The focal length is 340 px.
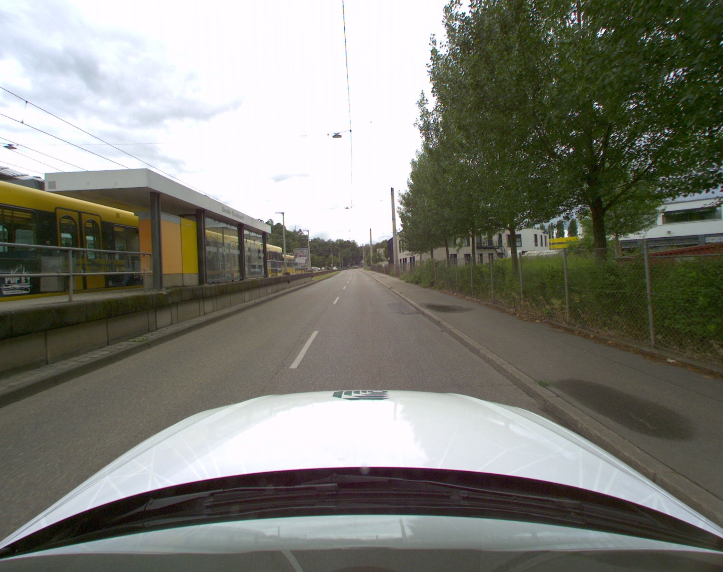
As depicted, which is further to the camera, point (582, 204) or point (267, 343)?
point (582, 204)

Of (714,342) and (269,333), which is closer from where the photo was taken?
(714,342)

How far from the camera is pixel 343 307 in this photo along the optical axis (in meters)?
12.9

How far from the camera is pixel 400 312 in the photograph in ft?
37.1

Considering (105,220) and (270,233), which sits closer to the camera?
(105,220)

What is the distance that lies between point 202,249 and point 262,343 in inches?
199

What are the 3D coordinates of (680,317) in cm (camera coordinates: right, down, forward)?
(435, 41, 471)

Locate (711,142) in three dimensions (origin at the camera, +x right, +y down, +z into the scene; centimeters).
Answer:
(445, -181, 425)

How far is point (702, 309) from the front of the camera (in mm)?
4416

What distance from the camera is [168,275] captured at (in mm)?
8600

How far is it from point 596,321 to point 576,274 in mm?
1159

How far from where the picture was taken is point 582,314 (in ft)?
22.9

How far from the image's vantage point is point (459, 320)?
8.43m

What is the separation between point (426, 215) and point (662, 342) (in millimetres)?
14791

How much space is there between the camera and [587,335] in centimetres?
617

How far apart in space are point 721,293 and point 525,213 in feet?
16.1

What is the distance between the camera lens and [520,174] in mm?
7234

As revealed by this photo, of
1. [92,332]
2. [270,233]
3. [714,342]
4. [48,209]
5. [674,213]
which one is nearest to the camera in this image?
[714,342]

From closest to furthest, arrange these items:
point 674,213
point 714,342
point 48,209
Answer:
point 714,342, point 48,209, point 674,213

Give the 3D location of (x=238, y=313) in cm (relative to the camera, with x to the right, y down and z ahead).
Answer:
(-413, 90, 1131)

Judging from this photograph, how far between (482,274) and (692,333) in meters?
7.84

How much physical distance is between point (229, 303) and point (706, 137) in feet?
40.1

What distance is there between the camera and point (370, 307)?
12439 mm
